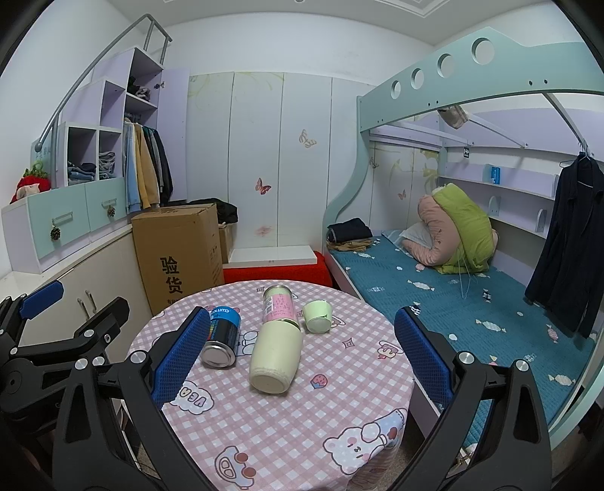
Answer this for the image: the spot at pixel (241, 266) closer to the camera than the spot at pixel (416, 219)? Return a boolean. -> true
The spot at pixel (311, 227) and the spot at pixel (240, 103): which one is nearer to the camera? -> the spot at pixel (240, 103)
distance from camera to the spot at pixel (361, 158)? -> 179 cm
